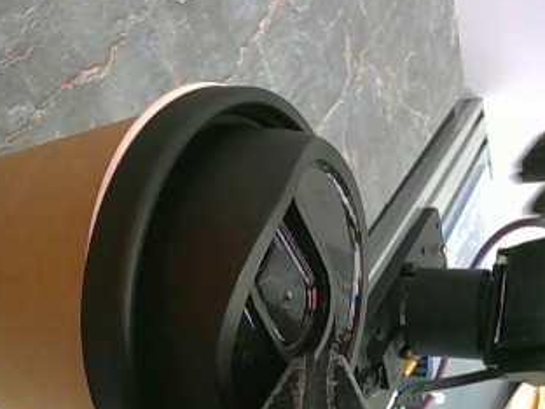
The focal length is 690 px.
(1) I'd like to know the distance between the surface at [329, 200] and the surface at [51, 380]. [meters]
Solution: Approximately 0.069 meters
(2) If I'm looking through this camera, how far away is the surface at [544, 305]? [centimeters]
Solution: Approximately 38.9 centimeters
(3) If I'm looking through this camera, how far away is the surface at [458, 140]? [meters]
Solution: Approximately 0.638 meters
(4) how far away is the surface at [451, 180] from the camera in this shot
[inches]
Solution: Approximately 24.2 inches
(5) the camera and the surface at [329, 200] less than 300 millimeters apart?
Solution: Yep
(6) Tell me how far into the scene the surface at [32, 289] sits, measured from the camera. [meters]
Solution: Approximately 0.129 meters
